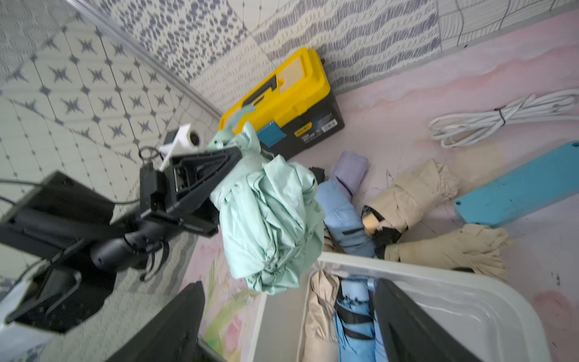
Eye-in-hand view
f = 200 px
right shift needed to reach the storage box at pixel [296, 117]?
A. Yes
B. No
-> A
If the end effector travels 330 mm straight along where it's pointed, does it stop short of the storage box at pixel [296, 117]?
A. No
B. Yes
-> B
